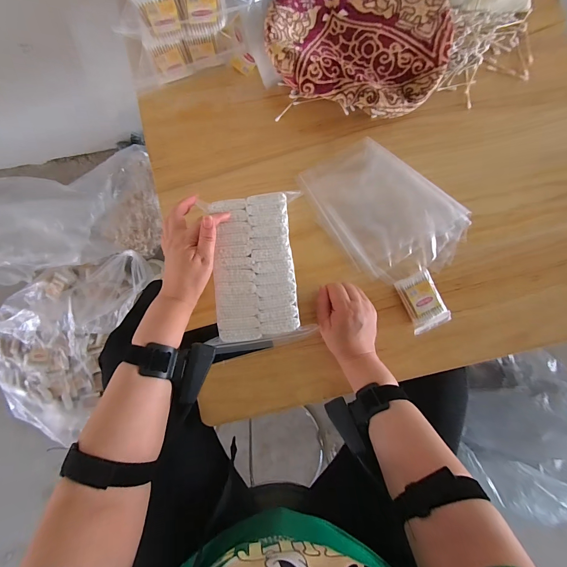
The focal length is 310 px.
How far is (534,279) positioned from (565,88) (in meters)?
0.324

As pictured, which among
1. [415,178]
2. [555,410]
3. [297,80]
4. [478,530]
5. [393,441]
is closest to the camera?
[478,530]

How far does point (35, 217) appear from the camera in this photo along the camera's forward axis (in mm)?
674

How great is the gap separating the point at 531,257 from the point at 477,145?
206 millimetres

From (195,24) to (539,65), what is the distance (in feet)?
1.877

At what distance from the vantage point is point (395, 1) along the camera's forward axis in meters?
0.464

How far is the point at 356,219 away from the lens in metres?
0.513

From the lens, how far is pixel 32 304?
2.610 ft

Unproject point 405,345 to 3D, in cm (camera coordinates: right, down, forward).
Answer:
(19.0, 9.7, 52.3)

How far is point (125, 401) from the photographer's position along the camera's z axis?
0.315 m

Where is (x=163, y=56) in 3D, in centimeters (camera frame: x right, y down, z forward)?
(-19.0, -35.6, 44.3)

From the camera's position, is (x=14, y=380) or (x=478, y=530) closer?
(x=478, y=530)

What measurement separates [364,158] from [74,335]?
83.2cm

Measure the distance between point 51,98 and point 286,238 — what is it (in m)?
0.932

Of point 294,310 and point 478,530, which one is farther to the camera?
point 294,310

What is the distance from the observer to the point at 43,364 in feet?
2.653

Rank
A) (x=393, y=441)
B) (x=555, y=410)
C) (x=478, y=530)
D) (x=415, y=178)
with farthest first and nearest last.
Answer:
1. (x=555, y=410)
2. (x=415, y=178)
3. (x=393, y=441)
4. (x=478, y=530)

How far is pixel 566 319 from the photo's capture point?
54.1cm

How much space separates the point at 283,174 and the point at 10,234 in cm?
66.5

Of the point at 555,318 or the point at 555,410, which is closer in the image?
the point at 555,318

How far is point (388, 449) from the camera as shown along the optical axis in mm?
397

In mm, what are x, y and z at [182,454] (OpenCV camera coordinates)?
(-162, 267, 488)

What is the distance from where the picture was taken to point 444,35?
464mm
